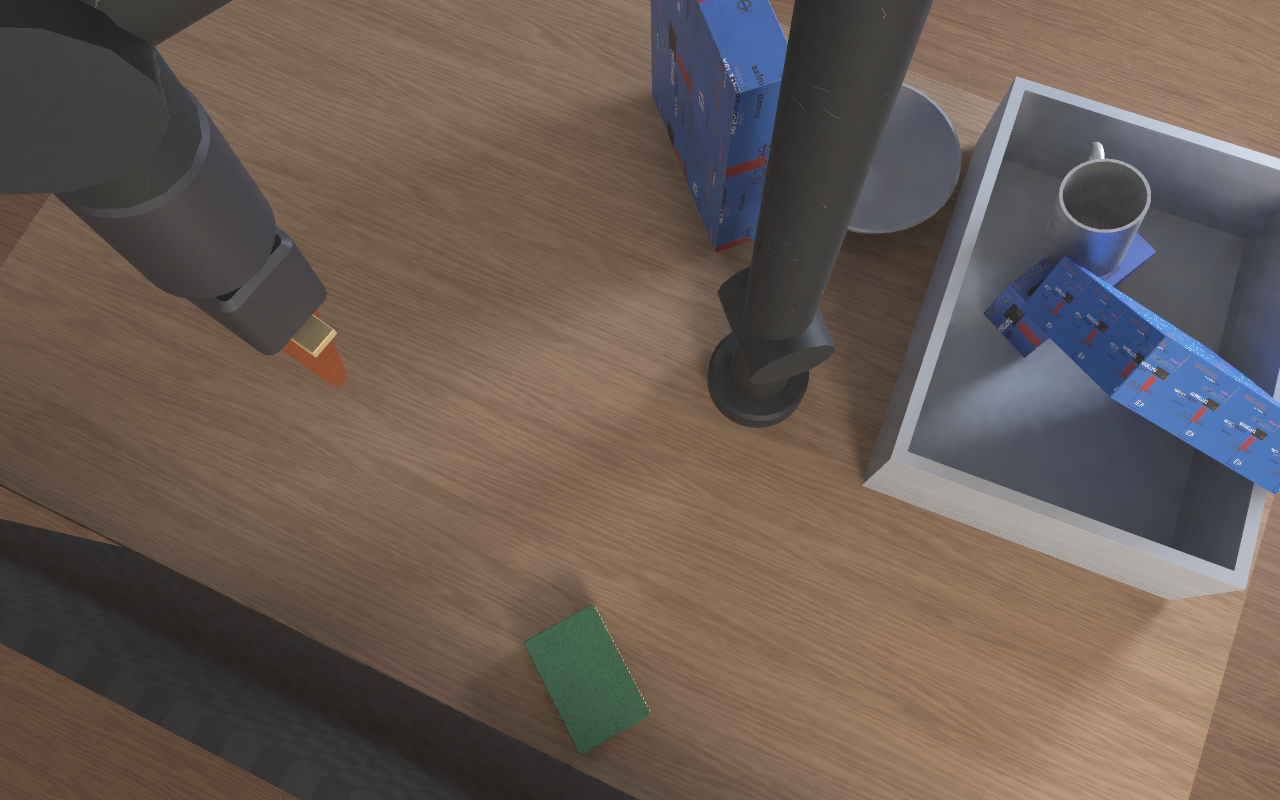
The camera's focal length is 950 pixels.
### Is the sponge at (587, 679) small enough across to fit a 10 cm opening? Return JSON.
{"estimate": true}

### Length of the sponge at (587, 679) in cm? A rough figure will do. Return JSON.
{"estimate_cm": 11}

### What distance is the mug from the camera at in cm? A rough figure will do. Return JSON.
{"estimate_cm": 89}

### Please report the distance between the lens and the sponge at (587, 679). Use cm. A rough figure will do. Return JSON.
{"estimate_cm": 85}

